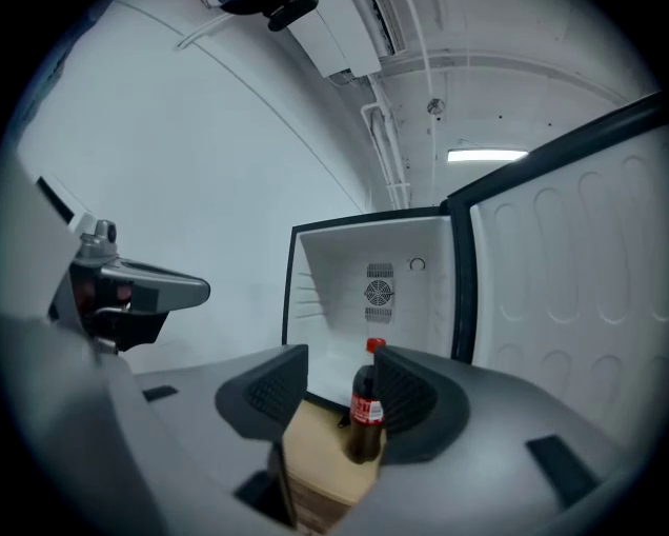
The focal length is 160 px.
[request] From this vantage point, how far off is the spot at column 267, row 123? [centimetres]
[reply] ~74 centimetres
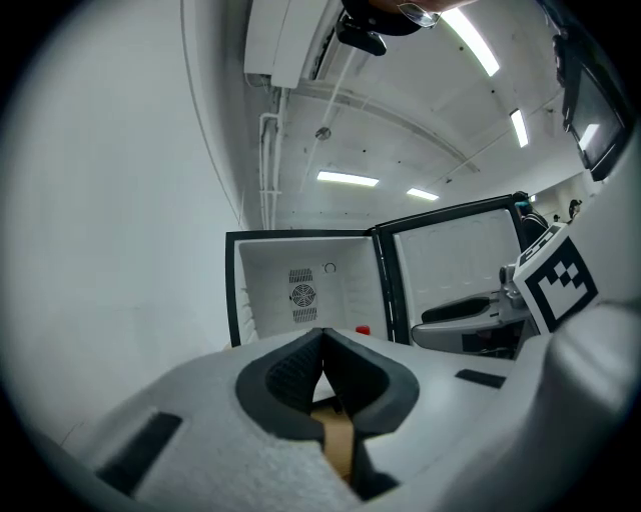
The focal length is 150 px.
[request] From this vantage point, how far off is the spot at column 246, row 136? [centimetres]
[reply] ~202 centimetres
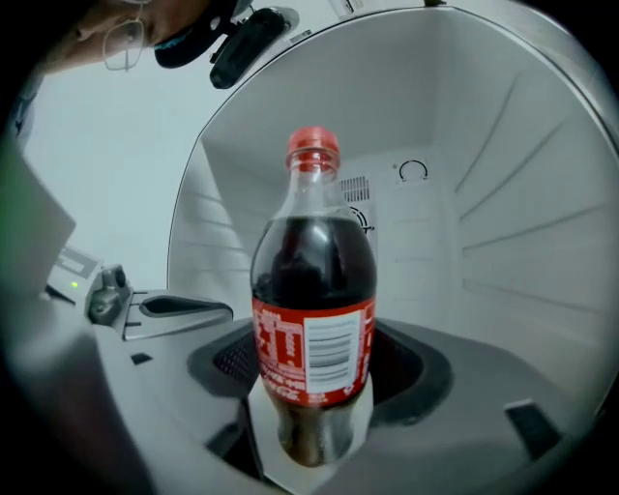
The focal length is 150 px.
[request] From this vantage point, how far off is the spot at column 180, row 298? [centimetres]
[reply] ~13 centimetres
